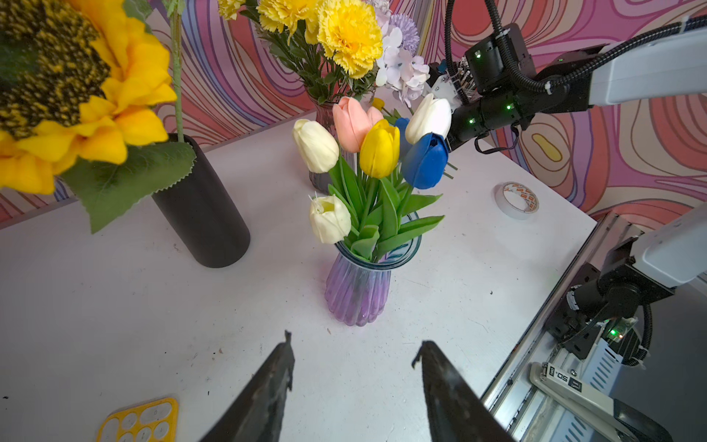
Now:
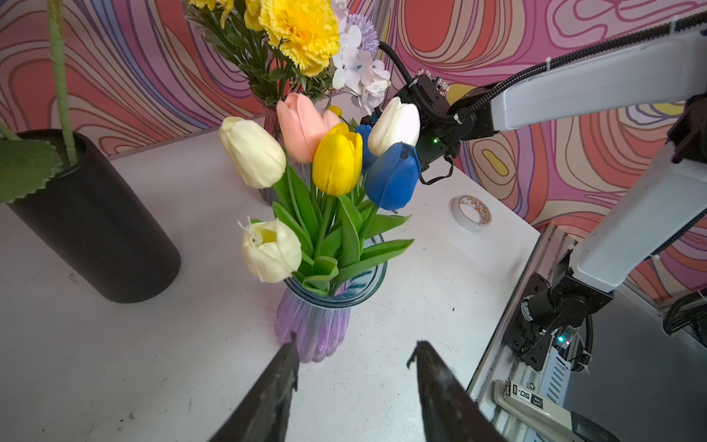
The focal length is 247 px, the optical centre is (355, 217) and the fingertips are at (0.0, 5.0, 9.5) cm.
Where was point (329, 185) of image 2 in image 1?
[372, 169]
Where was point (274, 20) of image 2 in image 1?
[329, 36]
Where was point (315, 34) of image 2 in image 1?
[361, 44]
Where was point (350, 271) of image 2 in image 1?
[389, 243]
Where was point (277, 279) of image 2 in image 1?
[333, 240]
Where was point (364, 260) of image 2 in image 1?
[401, 234]
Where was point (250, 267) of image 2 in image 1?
[314, 230]
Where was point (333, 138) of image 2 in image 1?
[376, 132]
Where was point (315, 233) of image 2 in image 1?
[360, 211]
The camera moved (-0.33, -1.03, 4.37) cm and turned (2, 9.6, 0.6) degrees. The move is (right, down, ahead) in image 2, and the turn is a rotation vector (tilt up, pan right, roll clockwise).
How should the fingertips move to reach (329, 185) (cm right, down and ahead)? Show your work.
Same point in image 1: (372, 169)
Lens distortion: small
Without the rotation = (372, 169) rotated by (-2, -9.6, -0.6) degrees = (330, 178)
Parallax in y = 178 - 185 = -7 px, too small to triangulate
Estimated depth: about 16.4 cm
Right of the camera: about -1.7 cm
Down from the camera: about -1.9 cm
Offset = (right, down, depth) - fingertips = (-1.7, -1.9, 16.4) - (0.0, 5.0, 9.5) = (-1.7, -6.9, 6.9) cm
Between the fingers? no
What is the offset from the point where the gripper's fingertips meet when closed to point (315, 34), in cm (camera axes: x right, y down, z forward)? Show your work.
Same point in image 1: (361, 44)
Lens distortion: small
Without the rotation = (361, 44) rotated by (-2, -9.6, -0.6) degrees = (318, 55)
Parallax in y = 55 - 34 = 21 px
Pixels from centre = 55 - 217 = -162 px
Depth = (focal length * move down - pixels from centre * move ahead) / parallax = (247 * (-1.03) - (-162) * 4.37) / 21 = (-254.41 - (-707.94)) / 21 = 453.53 / 21 = 21.6 cm
Right of the camera: about -3.5 cm
Down from the camera: about -14.9 cm
Offset = (right, down, depth) - fingertips = (-3.5, -14.9, 21.6) - (0.0, 5.0, 9.5) = (-3.5, -19.9, 12.1) cm
Between the fingers? no
